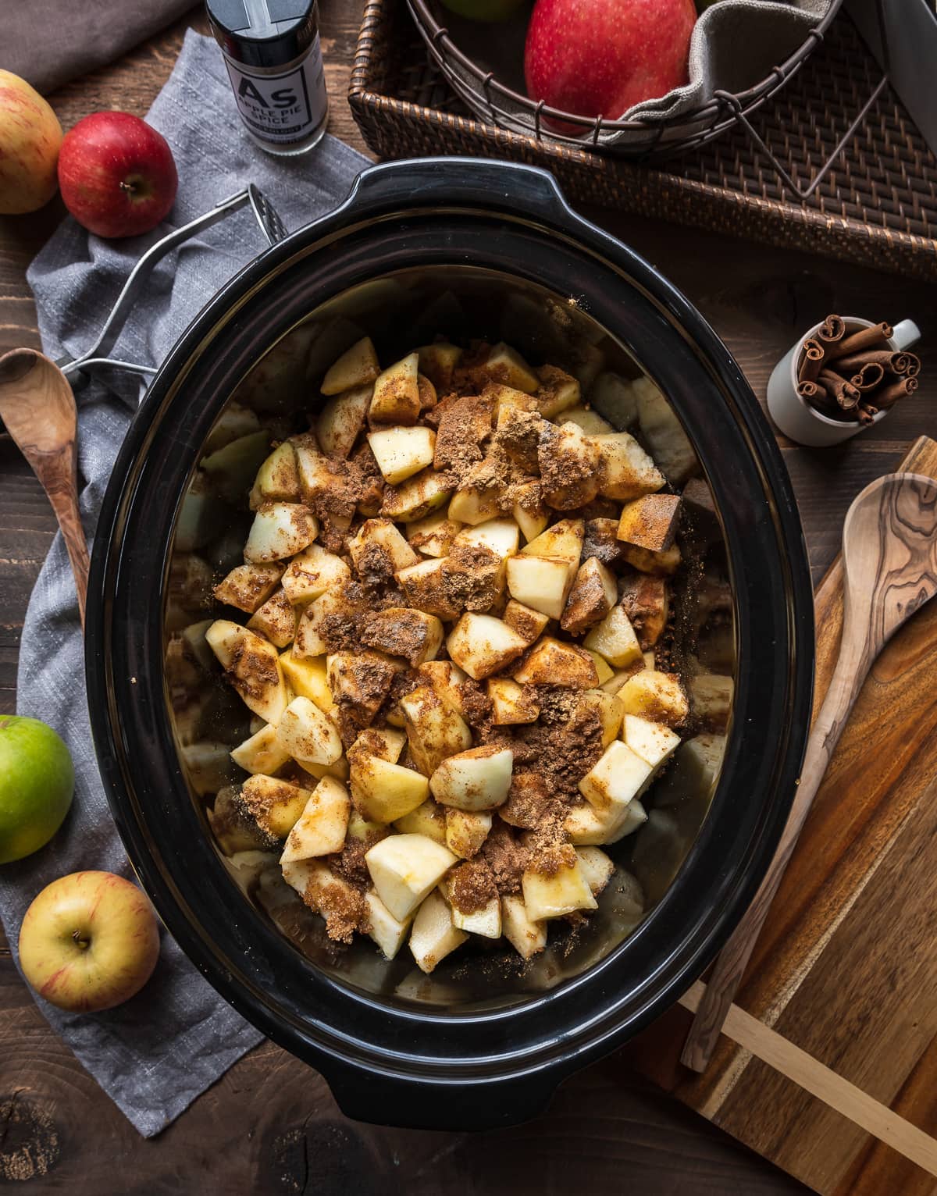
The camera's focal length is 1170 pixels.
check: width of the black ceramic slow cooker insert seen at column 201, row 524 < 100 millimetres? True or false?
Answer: False.
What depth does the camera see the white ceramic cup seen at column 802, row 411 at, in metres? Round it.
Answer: About 0.48 metres.
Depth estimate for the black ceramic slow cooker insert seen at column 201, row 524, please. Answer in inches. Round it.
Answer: About 17 inches.
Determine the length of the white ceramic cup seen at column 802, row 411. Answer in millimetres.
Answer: About 71 millimetres.
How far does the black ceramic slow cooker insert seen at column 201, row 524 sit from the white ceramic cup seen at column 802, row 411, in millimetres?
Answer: About 246 millimetres.
